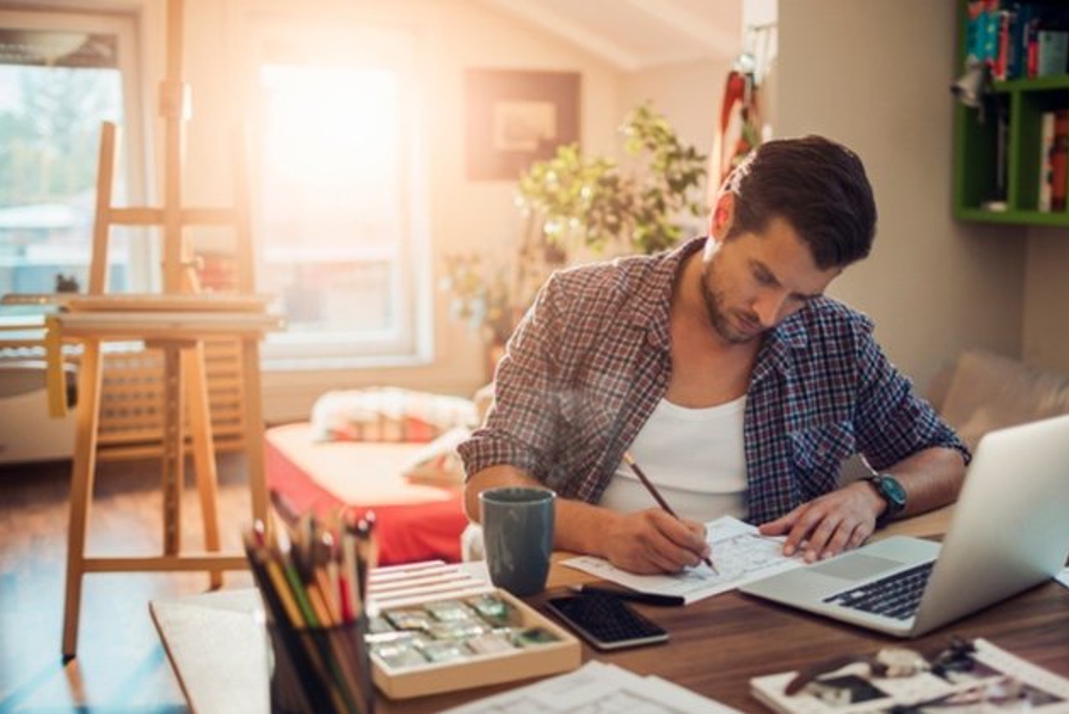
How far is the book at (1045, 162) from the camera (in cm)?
341.2
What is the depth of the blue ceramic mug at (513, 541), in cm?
141.8
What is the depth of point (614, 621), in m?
1.33
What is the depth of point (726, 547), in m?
1.54
